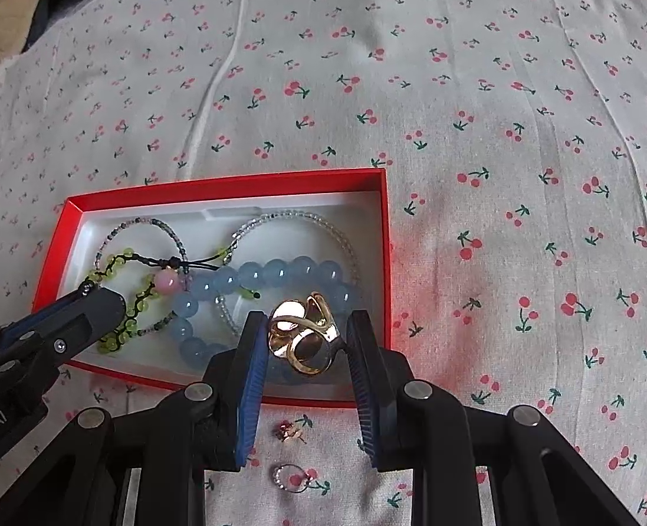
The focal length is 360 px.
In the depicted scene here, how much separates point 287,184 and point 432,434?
4.78 inches

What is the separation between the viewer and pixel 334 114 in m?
0.219

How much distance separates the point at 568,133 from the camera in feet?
0.589

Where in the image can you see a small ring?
(292,476)

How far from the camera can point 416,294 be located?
17.7cm

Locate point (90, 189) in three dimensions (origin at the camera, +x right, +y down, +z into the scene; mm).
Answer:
(-193, -57, 251)

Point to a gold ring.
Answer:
[303, 342]

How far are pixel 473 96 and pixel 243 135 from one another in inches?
6.17

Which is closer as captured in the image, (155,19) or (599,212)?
(599,212)

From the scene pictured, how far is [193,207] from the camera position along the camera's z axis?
17.1 cm

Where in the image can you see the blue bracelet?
(261, 274)

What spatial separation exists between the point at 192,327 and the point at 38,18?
0.920 metres

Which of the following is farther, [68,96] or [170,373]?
[68,96]

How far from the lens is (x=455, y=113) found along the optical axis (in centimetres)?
19.9

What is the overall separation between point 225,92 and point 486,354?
0.814ft

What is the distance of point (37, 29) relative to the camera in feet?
1.675

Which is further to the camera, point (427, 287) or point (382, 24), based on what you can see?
point (382, 24)

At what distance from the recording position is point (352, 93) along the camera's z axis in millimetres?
217

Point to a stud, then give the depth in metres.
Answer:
[290, 430], 0.162 metres

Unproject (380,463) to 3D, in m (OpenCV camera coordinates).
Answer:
(0.012, 0.043, 0.068)

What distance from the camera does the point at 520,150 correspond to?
0.186 metres
